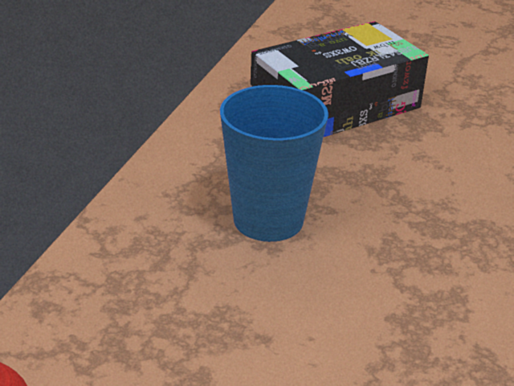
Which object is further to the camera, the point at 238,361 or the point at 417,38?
the point at 417,38

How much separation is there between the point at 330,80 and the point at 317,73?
0.69 inches

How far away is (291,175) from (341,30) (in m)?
0.302

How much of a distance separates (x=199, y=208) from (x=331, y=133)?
184 millimetres

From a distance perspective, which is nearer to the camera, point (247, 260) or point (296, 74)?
point (247, 260)

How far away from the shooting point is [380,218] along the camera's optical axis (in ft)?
2.717

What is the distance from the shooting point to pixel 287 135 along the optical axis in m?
0.808

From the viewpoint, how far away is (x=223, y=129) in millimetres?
748

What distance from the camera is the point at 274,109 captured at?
799 mm

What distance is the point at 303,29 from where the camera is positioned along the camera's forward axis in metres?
1.144

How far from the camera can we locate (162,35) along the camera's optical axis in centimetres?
284.0

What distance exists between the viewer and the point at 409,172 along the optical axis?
2.921 ft

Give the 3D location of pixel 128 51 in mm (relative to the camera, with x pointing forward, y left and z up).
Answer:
(2748, 386, 424)

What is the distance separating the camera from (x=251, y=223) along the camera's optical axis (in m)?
0.785

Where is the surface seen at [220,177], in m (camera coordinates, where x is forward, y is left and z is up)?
(0.873, 0.035, 0.015)

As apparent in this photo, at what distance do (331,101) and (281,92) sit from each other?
13.6 centimetres

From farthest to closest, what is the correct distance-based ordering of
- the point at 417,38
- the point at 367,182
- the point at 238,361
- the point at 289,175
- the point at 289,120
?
the point at 417,38
the point at 367,182
the point at 289,120
the point at 289,175
the point at 238,361

